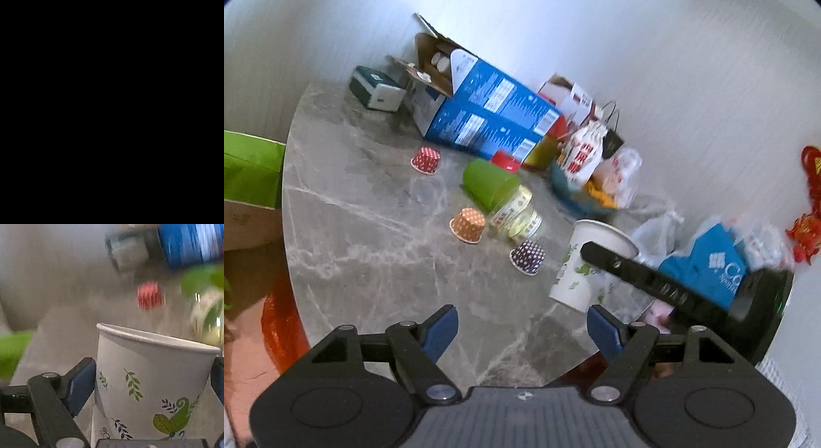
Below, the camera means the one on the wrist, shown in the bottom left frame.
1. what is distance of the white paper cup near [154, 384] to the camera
I'd estimate 11.2 cm.
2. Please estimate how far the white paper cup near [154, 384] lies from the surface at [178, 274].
About 49.6 cm, straight-line.
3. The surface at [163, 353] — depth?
About 10.8 cm from the camera.
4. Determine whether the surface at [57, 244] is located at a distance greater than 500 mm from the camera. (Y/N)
Y
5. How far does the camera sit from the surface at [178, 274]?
Roughly 56.9 cm from the viewpoint.
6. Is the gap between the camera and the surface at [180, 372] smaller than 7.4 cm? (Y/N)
N
